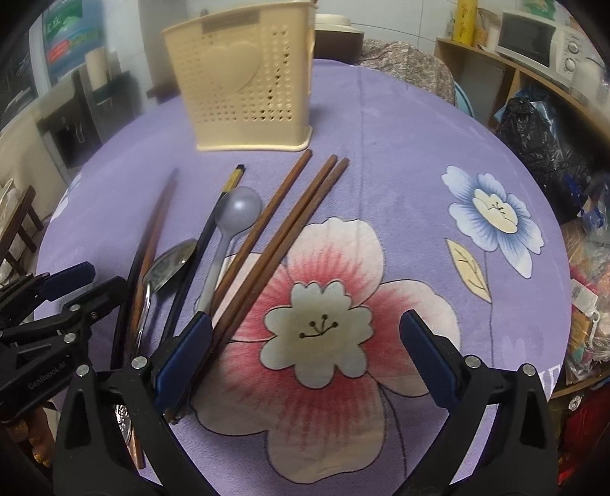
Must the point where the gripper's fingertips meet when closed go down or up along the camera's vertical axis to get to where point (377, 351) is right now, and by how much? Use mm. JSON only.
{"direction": "down", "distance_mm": 22}

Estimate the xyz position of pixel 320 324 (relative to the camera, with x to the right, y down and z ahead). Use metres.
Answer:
(0.009, 0.044, 0.127)

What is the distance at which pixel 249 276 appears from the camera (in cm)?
14.0

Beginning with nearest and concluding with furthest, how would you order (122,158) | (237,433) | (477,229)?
(237,433) → (477,229) → (122,158)

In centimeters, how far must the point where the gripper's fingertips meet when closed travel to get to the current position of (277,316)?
1.8

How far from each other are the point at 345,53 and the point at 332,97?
1.437 feet

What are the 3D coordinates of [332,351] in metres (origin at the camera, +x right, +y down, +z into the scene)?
(0.015, 0.057, 0.118)

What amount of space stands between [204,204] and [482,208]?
261 mm

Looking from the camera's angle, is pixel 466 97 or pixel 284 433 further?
pixel 466 97

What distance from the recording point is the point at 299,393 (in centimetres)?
10.4

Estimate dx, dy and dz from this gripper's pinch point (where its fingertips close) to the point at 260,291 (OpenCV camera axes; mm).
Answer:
(-28, -9, 9)

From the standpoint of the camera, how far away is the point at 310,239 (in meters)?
0.162

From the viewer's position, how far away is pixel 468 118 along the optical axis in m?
0.329

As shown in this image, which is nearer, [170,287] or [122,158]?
[170,287]

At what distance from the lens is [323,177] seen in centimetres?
19.5

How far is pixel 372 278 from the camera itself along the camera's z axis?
0.144 m

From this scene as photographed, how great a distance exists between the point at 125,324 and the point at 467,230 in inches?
10.83

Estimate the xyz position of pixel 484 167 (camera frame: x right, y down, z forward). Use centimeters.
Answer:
(23.2, -10.2, 22.6)

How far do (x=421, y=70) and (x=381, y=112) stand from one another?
54.5 centimetres

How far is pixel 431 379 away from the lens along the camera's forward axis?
7.0 cm

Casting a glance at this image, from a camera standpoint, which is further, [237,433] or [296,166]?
[296,166]

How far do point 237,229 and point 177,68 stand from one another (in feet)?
0.579

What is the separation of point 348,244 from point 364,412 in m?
0.108

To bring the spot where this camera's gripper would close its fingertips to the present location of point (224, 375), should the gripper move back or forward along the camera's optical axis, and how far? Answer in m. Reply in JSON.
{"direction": "back", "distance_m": 0.021}

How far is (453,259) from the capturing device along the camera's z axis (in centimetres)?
15.0

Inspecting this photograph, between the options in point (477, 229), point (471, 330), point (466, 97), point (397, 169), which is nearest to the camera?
point (471, 330)

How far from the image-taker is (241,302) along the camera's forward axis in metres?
0.132
